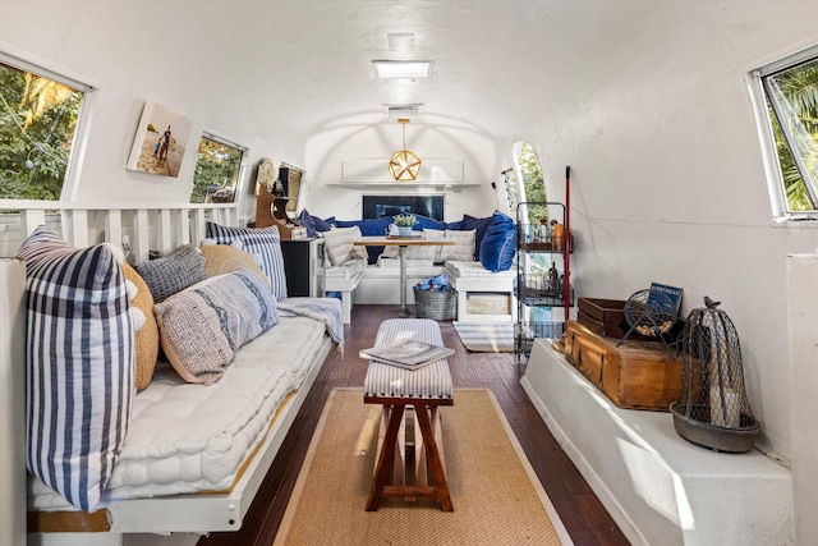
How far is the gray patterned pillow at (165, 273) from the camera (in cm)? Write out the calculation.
Opposite edges: (146, 285), (203, 256)
Physical size ≈ 29.7 cm
Size in the image = √((203 - 146)² + (285 - 256)²) = 64 px
Focal length ≈ 540 px
Depth = focal length × physical size / size in the image = 540 × 29.7 / 64 = 250.6 cm
